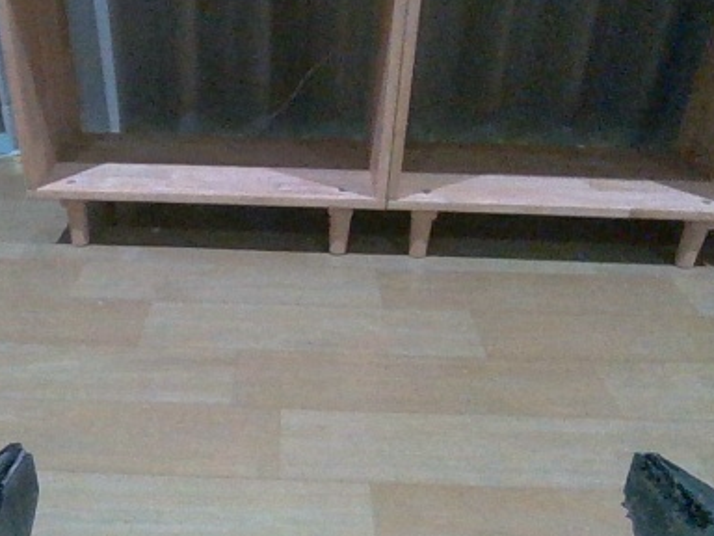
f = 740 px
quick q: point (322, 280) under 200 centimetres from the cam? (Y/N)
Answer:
Y.
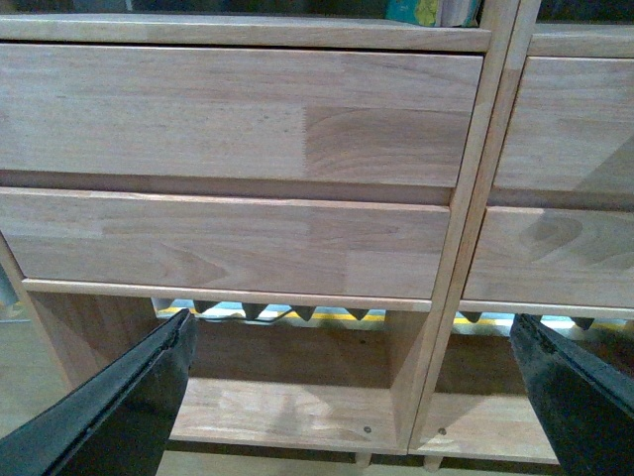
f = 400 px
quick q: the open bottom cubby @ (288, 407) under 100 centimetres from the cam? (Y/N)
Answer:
Y.
